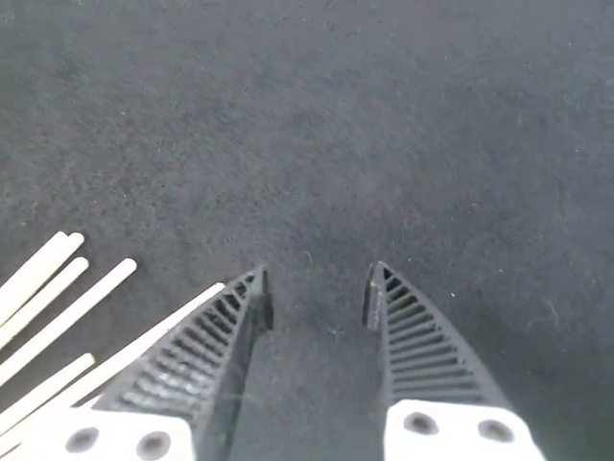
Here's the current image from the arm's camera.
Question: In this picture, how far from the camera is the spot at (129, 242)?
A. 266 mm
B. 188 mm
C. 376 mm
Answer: B

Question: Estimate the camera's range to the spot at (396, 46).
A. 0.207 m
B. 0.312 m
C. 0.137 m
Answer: A

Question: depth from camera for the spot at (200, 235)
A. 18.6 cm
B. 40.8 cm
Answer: A

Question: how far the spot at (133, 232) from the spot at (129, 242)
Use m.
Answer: 0.004 m.

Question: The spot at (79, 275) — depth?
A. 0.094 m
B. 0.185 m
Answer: B

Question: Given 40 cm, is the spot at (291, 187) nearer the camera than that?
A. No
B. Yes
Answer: B

